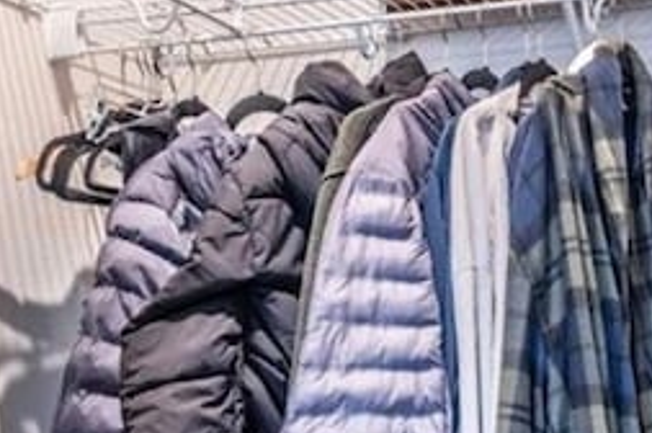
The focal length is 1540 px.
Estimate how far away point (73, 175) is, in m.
1.971
